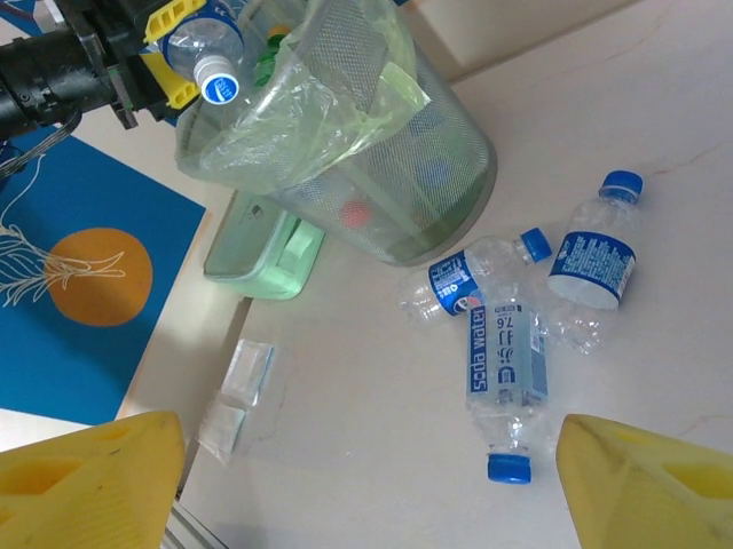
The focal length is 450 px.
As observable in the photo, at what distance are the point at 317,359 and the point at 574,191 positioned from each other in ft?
1.256

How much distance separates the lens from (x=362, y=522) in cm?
45.9

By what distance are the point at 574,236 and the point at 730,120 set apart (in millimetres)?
163

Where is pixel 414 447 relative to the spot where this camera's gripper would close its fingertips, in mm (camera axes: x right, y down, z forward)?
(49, 141, 358)

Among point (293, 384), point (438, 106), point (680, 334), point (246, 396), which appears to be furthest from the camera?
point (246, 396)

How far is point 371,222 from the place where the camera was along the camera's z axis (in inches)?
19.30

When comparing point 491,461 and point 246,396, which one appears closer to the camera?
point 491,461

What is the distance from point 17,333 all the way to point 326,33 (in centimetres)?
62.7

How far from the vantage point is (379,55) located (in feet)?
1.245

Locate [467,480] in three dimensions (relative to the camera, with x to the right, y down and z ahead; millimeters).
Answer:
(92, 183, 397)

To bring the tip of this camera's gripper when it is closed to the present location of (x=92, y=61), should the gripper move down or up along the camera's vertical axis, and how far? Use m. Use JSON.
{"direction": "up", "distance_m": 0.183}

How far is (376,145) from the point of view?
40.9cm

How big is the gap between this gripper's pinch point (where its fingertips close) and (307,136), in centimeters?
31.3

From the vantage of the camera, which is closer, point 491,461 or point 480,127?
point 491,461

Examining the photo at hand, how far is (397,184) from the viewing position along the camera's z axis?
1.479 ft

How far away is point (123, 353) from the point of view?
74.1 centimetres

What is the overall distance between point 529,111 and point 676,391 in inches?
13.97

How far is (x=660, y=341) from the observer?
33.6cm

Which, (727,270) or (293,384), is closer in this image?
(727,270)

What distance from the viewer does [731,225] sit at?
0.335 m

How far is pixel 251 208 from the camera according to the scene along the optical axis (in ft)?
2.587

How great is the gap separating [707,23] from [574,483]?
51.6 cm

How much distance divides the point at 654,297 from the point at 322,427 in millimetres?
390

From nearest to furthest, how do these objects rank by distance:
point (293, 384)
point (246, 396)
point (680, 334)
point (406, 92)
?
point (680, 334), point (406, 92), point (293, 384), point (246, 396)

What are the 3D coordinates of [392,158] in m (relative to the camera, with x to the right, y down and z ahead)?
(0.027, -0.111, 0.428)

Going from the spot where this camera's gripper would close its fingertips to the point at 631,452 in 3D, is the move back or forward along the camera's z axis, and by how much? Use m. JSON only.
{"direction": "back", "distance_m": 0.021}

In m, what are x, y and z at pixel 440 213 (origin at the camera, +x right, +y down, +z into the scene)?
(0.083, -0.067, 0.494)
